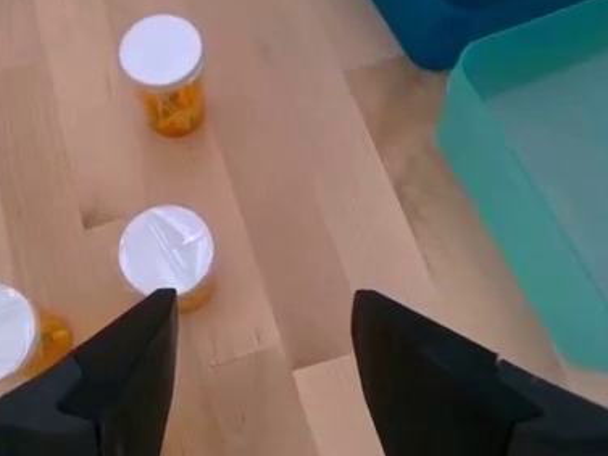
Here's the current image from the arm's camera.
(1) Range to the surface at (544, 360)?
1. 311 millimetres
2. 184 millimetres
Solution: 1. 311 millimetres
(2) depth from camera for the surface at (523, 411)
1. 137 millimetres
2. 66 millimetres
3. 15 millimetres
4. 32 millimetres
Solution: 2. 66 millimetres
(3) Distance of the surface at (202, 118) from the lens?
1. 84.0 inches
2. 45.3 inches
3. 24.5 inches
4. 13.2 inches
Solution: 4. 13.2 inches
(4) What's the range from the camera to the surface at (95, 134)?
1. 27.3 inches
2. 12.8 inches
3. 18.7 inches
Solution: 2. 12.8 inches
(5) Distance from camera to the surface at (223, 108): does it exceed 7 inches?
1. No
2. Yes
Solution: 2. Yes
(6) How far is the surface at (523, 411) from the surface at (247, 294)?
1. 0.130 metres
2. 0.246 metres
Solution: 2. 0.246 metres
